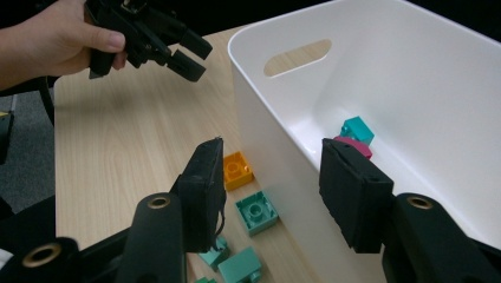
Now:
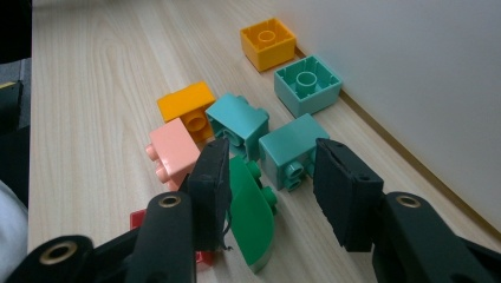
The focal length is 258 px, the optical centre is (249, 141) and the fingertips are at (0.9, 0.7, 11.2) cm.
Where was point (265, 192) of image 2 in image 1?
out of view
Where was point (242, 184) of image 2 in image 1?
out of view
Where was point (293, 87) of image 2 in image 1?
[246, 217]
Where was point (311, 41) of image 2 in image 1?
[261, 179]
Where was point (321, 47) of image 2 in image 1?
[268, 184]
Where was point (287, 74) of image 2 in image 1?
[243, 205]
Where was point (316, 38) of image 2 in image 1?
[266, 178]
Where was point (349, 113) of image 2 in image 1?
[283, 231]
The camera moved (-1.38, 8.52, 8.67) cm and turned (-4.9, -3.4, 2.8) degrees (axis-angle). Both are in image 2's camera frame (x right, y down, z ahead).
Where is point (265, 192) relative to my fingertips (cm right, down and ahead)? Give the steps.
Match in image 1: out of view, so can't triangulate
Depth ≈ 12.0 cm
Right of the camera = (x - centre x) × depth / focal length = (265 - 249) × 12.0 / 258 = 0.7 cm
Down from the camera = (y - centre y) × depth / focal length = (192 - 141) × 12.0 / 258 = 2.4 cm
From the fingertips = (right, down, depth) - fingertips = (0.7, 2.4, 12.0) - (0.9, 0.7, 11.2) = (-0.2, 1.7, 0.8) cm
Would closing now pinch that exact spot? no
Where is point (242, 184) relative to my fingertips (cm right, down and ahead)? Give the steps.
Match in image 1: out of view, so can't triangulate
Depth ≈ 11.9 cm
Right of the camera = (x - centre x) × depth / focal length = (242 - 249) × 11.9 / 258 = -0.3 cm
Down from the camera = (y - centre y) × depth / focal length = (184 - 141) × 11.9 / 258 = 2.0 cm
From the fingertips = (right, down, depth) - fingertips = (-0.3, 2.0, 11.9) - (0.9, 0.7, 11.2) = (-1.2, 1.3, 0.7) cm
Would closing now pinch that exact spot? maybe
